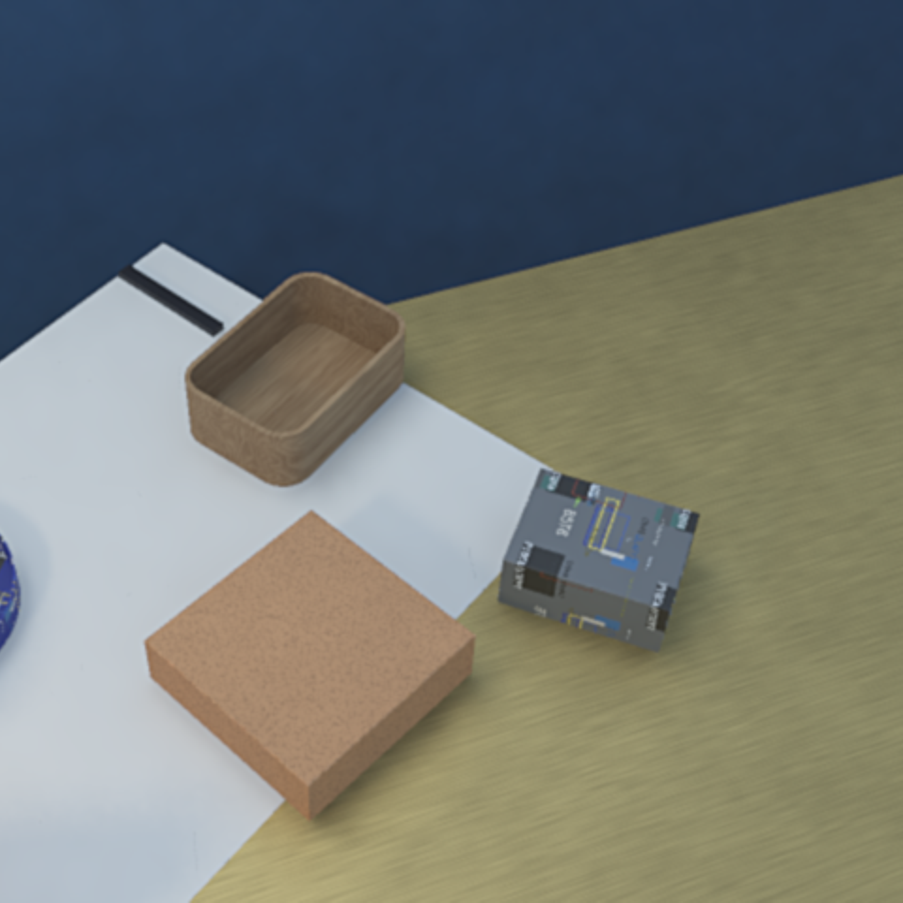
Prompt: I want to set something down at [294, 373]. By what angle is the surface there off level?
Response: about 0 deg

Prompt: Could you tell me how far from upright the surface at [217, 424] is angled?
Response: about 0 deg

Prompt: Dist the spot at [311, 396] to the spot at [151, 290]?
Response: about 5.8 inches

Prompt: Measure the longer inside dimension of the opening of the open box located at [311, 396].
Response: about 5.0 inches

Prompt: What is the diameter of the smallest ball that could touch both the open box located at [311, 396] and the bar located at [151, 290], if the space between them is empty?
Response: about 1.4 inches

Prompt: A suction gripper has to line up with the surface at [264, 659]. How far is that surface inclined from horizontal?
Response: about 0 deg

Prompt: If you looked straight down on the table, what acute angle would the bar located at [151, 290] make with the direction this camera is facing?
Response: about 55 deg

